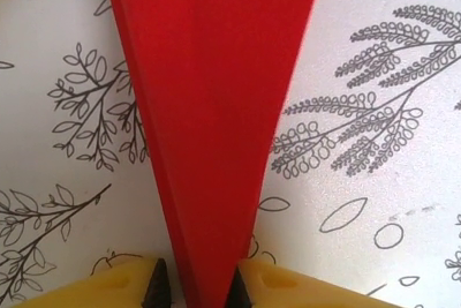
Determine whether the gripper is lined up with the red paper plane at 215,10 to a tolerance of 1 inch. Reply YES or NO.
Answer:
NO.
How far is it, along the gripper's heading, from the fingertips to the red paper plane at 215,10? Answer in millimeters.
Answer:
11
